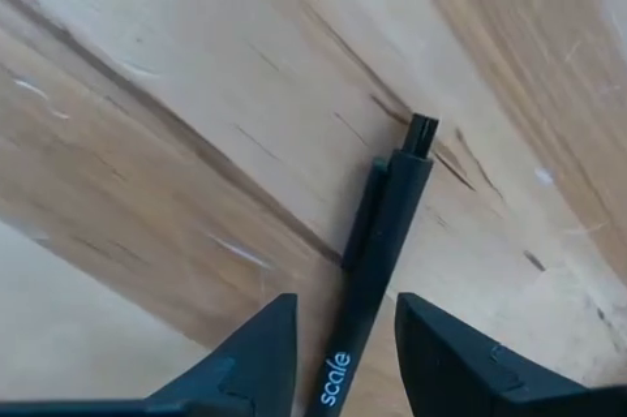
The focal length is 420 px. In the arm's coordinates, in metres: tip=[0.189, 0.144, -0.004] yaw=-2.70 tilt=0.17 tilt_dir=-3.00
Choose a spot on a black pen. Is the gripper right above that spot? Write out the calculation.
Black pen: pixel (368, 279)
Spot straight below the gripper: (344, 299)
Offset right in the picture: about 0.006 m
Offset up in the picture: about 0.006 m
Picture right, in the arm's axes = (cos(yaw), sin(yaw)) = (cos(-2.70), sin(-2.70)) = (-0.904, -0.427)
Picture up, in the arm's axes = (-sin(yaw), cos(yaw)) = (0.427, -0.904)
Move = offset right * picture right + offset up * picture up = 0.006 * (-0.904, -0.427) + 0.006 * (0.427, -0.904) = (-0.003, -0.008) m
Goal = tip + move = (0.189, 0.144) + (-0.003, -0.008) = (0.186, 0.136) m
Distance to move = sqrt((-0.003)^2 + (-0.008)^2) = 0.009 m
Lined up (within 0.02 m)? 0.009 < 0.02, so yes
